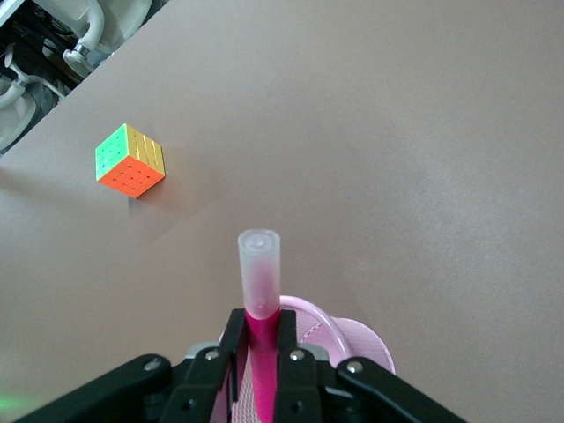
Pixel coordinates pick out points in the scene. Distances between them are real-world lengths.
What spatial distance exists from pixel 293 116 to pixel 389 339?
0.241 m

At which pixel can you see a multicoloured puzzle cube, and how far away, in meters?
(129, 160), 0.408 meters

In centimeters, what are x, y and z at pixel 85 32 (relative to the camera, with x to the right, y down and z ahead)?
(-74.0, -68.3, 126.2)

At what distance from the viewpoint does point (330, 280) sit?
11.18 inches

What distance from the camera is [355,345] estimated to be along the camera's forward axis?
0.796 feet

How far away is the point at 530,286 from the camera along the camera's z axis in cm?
21.5

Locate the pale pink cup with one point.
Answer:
(352, 338)

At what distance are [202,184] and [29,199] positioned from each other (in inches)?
17.33

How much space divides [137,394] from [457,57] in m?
0.335

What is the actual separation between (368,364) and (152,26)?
695mm

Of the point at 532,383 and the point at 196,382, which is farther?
the point at 532,383

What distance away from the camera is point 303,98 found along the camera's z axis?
37.1cm

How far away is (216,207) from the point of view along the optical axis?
0.381 m

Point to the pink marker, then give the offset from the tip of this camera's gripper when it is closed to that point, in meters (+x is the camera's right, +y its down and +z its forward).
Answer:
(260, 300), offset (0.001, -0.028, -0.027)

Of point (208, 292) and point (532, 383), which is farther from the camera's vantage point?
point (208, 292)

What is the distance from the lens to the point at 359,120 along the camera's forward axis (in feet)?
1.065

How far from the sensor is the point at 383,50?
0.338 meters

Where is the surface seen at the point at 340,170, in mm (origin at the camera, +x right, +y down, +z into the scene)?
(52, -41, 316)

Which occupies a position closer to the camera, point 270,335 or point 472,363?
point 270,335

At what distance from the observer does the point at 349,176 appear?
309mm
